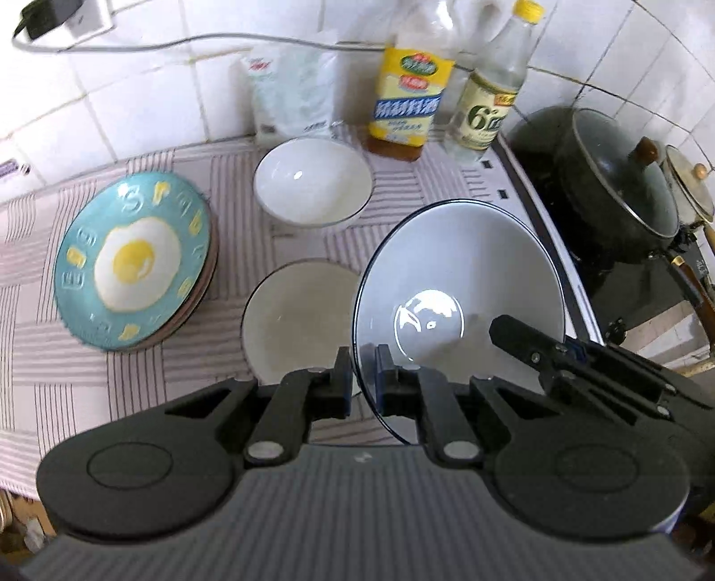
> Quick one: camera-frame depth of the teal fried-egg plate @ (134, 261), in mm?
295 millimetres
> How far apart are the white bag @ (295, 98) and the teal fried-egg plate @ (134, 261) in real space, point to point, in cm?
25 centimetres
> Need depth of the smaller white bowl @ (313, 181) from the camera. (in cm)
36 centimetres
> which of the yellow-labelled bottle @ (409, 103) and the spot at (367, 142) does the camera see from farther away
the spot at (367, 142)
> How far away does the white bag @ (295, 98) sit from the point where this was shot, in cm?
33 centimetres
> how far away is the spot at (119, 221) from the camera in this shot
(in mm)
306 millimetres
